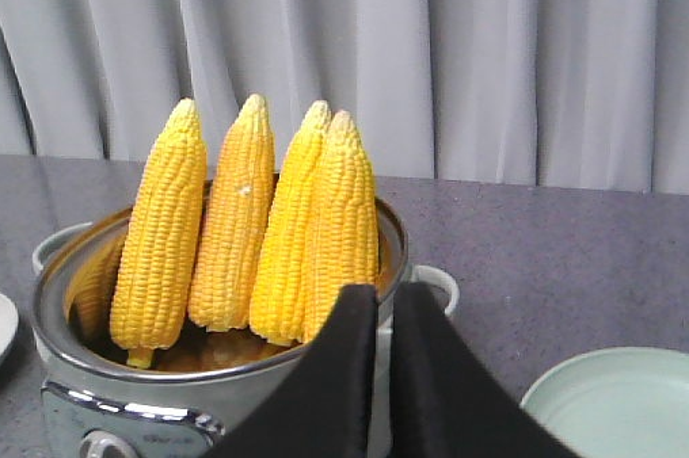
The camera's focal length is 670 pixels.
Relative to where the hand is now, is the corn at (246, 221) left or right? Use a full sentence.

Relative to the gripper, the corn at (246, 221) is on the left.

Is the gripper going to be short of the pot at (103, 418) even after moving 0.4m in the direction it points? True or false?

false

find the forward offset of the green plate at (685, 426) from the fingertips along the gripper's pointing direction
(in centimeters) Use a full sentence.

Along the gripper's pointing direction, the green plate at (685, 426) lies ahead of the fingertips by 25.6cm.

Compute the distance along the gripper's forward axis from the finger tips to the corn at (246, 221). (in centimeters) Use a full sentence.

In the pointing direction, the distance still to close between the jaws and the corn at (246, 221) is 34.2cm.

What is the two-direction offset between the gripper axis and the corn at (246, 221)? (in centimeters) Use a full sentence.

Aligning the claw with the corn at (246, 221) in the tool frame takes 9.8cm to the left and 14.3cm down.

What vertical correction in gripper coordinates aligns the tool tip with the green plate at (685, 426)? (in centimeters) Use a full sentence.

The gripper's vertical error to the green plate at (685, 426), expressed in its own frame, is 25.5cm down.

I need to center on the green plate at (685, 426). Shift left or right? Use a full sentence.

To bring the tool in line with the green plate at (685, 426), nudge it right.

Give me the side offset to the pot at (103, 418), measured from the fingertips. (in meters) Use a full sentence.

To line the gripper up with the pot at (103, 418), it needs to move 0.143m to the left.

